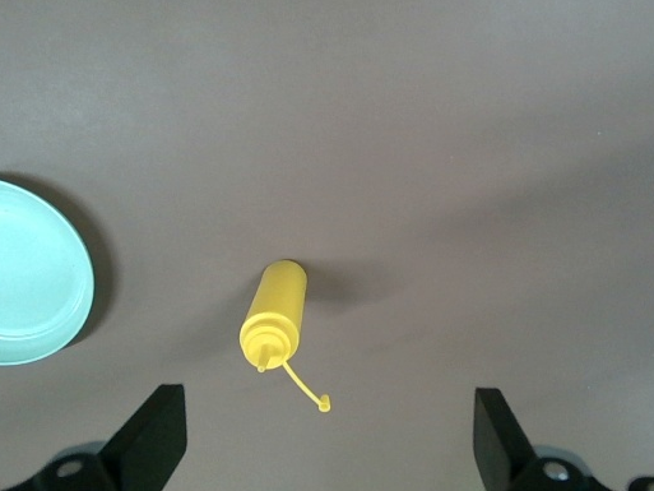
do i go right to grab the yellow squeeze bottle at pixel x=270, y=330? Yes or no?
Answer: No.
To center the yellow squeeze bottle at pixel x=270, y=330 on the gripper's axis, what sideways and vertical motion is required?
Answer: The gripper should go 6.3 cm to the left and 5.5 cm down.
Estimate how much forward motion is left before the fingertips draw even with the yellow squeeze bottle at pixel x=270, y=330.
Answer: Estimated 22.4 cm.
